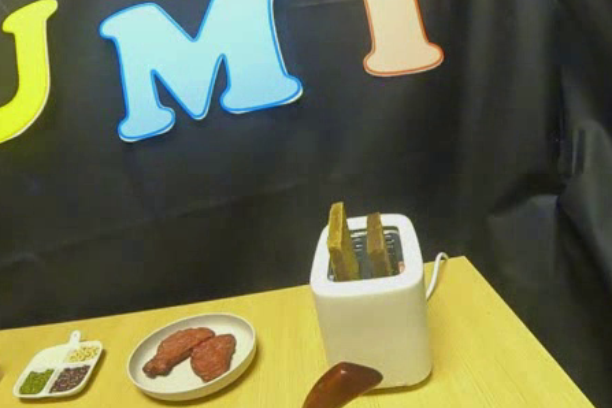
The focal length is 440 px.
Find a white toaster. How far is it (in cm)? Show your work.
Position in the image: (371, 310)
Edge pixels: (315, 307), (425, 296)
Size in the image = √((425 - 315)² + (307 - 296)²) = 111 px
Physical size ≈ 11.4 cm
Distance from the camera = focal length · physical size / size in the image = 440 · 11.4 / 111 = 45.2 cm
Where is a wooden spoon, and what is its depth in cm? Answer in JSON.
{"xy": [341, 385], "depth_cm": 26.6}
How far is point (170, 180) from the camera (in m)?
0.754
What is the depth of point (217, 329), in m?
0.663
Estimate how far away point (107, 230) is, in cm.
75.7
